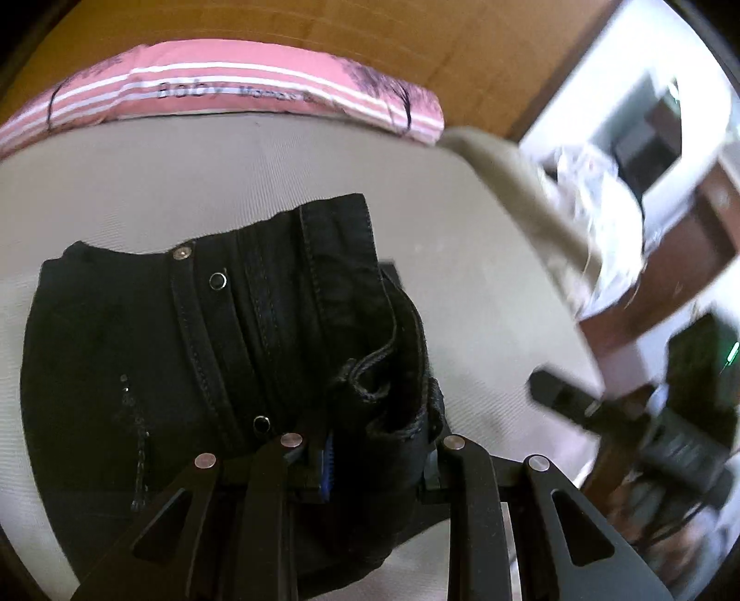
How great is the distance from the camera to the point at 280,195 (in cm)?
26.7

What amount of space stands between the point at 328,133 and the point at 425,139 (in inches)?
7.14

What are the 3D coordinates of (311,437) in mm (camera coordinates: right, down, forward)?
(-18, 38, 79)

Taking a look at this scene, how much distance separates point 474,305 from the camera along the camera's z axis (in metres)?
0.312

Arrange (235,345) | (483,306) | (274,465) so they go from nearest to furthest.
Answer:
(274,465) → (235,345) → (483,306)

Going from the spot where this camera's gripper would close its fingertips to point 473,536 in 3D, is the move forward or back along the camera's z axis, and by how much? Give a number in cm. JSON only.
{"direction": "back", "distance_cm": 9.2}

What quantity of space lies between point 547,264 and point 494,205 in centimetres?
24.2

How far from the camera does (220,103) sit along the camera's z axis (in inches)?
9.84

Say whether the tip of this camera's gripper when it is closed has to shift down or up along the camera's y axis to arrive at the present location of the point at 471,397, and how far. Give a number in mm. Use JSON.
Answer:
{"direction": "down", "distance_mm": 44}

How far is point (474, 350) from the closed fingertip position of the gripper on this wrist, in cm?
18.0

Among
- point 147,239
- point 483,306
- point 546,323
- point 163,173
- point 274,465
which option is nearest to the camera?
point 274,465

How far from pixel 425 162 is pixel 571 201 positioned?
1.908 feet

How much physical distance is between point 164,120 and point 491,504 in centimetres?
47.0

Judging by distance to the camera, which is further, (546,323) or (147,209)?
(546,323)

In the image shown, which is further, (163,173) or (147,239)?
(163,173)

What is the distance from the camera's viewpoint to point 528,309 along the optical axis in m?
0.368

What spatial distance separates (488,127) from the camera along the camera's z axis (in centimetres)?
57.8

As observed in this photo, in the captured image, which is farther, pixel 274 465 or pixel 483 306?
pixel 483 306

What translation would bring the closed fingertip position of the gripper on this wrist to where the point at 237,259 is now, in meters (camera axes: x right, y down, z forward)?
(-0.072, -0.063, 0.009)

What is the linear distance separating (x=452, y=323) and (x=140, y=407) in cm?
26.9

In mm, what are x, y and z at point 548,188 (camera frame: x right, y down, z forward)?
(520, -362, 661)

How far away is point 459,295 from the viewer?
30.8 centimetres

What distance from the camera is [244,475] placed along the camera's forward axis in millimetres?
63

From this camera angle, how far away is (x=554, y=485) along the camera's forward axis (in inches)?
1.97

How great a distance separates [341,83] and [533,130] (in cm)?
64.2

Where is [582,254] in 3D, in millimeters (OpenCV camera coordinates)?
(544, -149, 572)

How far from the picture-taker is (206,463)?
0.062 meters
